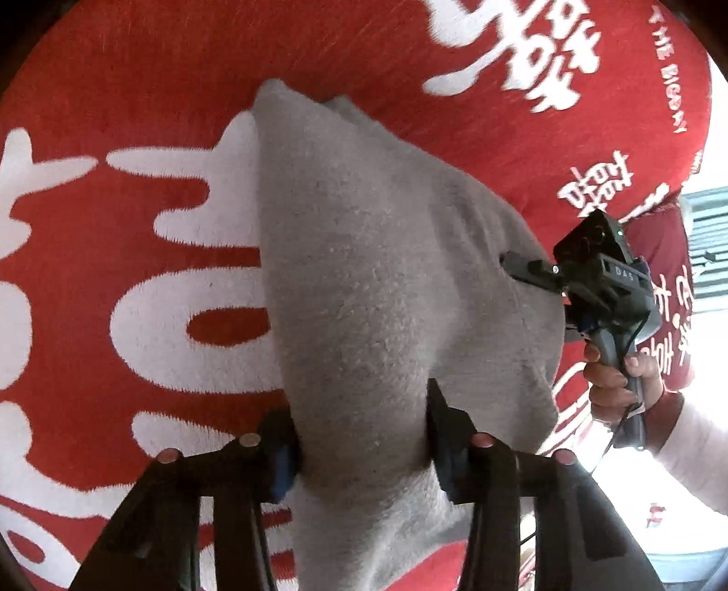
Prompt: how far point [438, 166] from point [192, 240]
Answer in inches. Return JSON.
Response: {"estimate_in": 6.0}

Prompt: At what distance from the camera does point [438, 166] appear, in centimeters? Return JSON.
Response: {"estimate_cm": 17.0}

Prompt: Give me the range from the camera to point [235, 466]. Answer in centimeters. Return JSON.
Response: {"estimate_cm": 6.5}

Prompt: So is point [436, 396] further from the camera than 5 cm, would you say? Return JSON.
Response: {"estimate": true}

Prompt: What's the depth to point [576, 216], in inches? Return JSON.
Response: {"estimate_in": 14.8}

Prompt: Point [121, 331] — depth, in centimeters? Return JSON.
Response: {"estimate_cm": 9.2}

